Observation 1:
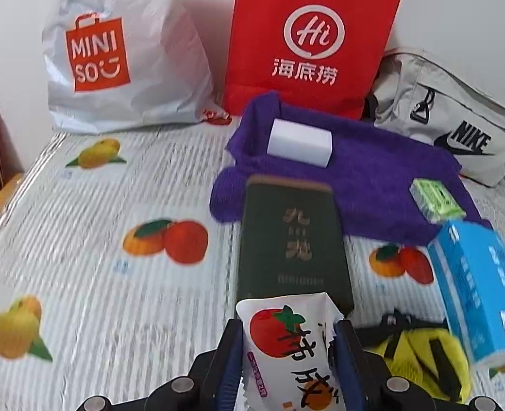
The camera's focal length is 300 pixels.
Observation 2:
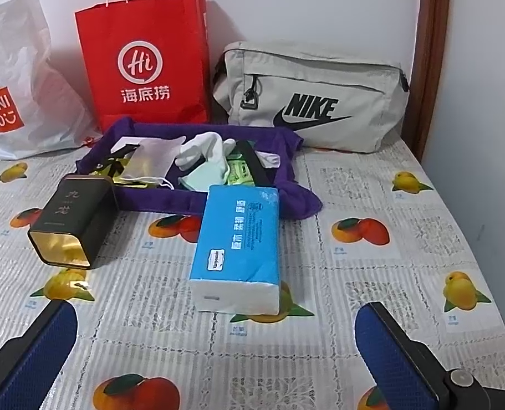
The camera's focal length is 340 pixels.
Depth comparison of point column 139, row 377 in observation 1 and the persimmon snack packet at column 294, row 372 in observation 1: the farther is point column 139, row 377 in observation 1.
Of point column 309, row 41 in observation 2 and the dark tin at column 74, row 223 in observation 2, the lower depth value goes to the dark tin at column 74, row 223 in observation 2.
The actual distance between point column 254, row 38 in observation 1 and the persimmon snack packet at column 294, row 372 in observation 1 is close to 40.8 centimetres.
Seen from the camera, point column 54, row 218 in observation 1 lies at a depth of 27.7 centimetres.
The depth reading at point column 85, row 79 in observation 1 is 31.2 centimetres.
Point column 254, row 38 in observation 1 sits 37.7 centimetres from the camera.
